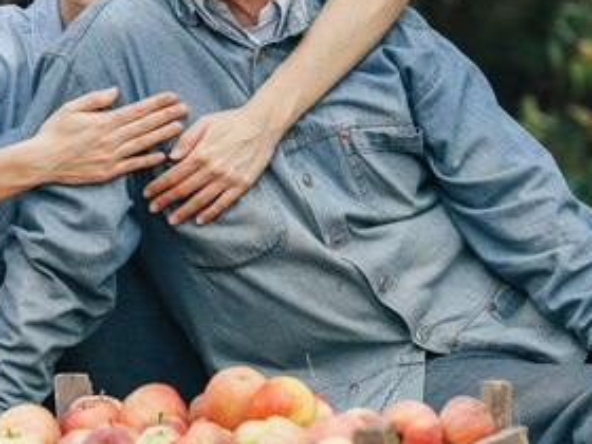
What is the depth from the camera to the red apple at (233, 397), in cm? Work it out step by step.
Edge pixels: (245, 366), (216, 424)
Actual size across the line of sight ≈ 12.5 cm
Apparent size = sqrt((245 - 216)^2 + (424 - 366)^2) = 65 px
Focal length ≈ 1900 px
Depth = focal length * actual size / apparent size = 1900 * 12.5 / 65 = 365.4 cm
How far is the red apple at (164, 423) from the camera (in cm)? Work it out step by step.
Edge pixels: (146, 425), (186, 431)
Actual size across the line of sight ≈ 7.7 cm
Apparent size = sqrt((186 - 146)^2 + (431 - 425)^2) = 40 px
Depth = focal length * actual size / apparent size = 1900 * 7.7 / 40 = 365.8 cm
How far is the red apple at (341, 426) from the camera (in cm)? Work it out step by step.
Edge pixels: (307, 432), (374, 419)
Actual size across the line of sight ≈ 12.2 cm
Apparent size = sqrt((374 - 307)^2 + (432 - 419)^2) = 68 px
Depth = focal length * actual size / apparent size = 1900 * 12.2 / 68 = 340.9 cm
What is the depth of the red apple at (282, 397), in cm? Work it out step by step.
Edge pixels: (246, 406), (318, 406)
Actual size across the line of sight ≈ 13.5 cm
Apparent size = 318 - 246 = 72 px
Depth = focal length * actual size / apparent size = 1900 * 13.5 / 72 = 356.2 cm
